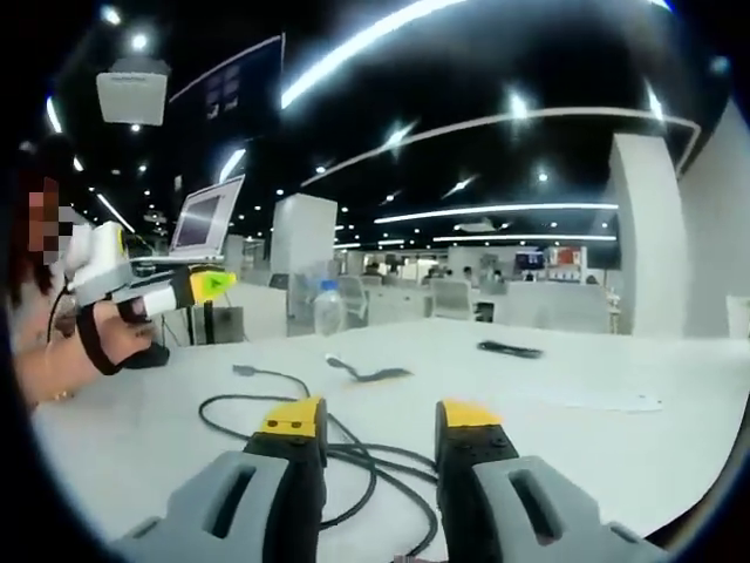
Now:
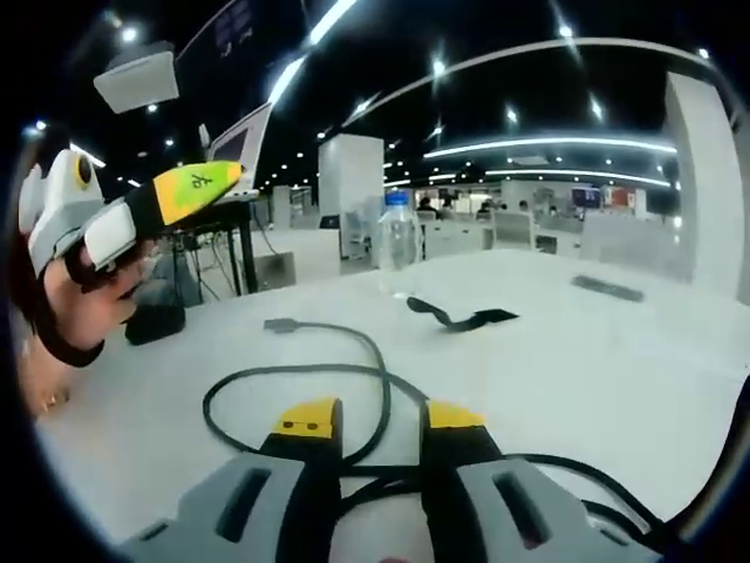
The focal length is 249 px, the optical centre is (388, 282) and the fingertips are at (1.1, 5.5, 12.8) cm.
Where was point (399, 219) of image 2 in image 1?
[330, 300]
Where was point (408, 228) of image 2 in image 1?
[337, 306]
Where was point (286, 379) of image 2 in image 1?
[253, 402]
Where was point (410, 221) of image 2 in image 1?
[339, 302]
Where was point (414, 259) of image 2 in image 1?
[340, 329]
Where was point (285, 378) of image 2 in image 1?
[252, 401]
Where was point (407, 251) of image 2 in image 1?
[334, 324]
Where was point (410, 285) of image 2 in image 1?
[337, 348]
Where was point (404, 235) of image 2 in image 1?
[334, 311]
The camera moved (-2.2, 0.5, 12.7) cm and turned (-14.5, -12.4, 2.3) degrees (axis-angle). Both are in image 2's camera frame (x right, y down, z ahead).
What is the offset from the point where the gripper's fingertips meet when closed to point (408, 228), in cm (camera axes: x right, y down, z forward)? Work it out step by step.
Same point in image 1: (337, 306)
Lens distortion: too large to triangulate
Depth by eye ≈ 31.1 cm
Right of the camera ≈ 2.5 cm
Down from the camera ≈ -6.9 cm
Offset = (right, down, depth) − fingertips = (2.5, -6.9, 31.1) − (1.1, 5.5, 12.8) = (1.4, -12.4, 18.3) cm
Is that point where the fingertips would close? no
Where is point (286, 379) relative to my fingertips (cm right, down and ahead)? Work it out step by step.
Same point in image 1: (253, 402)
Lens distortion: too large to triangulate
Depth by eye ≈ 16.4 cm
Right of the camera ≈ -7.6 cm
Down from the camera ≈ 7.3 cm
Offset = (right, down, depth) − fingertips = (-7.6, 7.3, 16.4) − (1.1, 5.5, 12.8) = (-8.7, 1.8, 3.6) cm
Is that point where the fingertips would close? no
